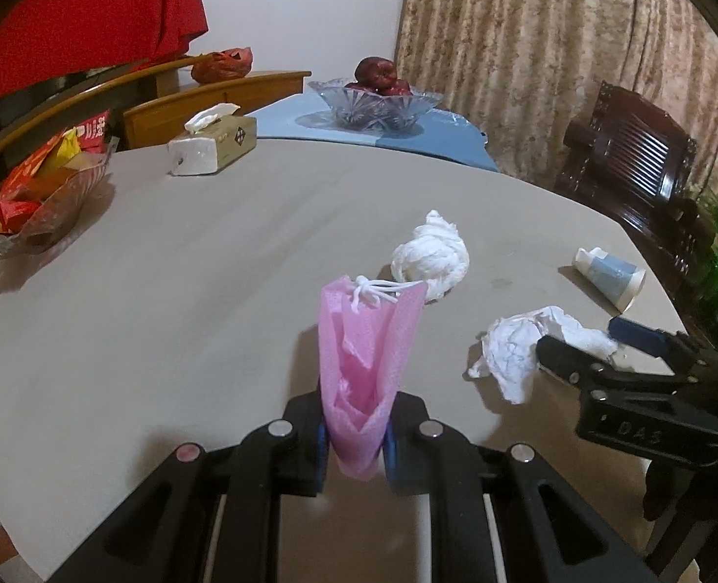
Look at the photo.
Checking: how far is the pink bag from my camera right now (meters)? Approx. 0.097 m
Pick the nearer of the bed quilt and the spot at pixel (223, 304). No bed quilt visible
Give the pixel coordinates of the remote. Not in the image
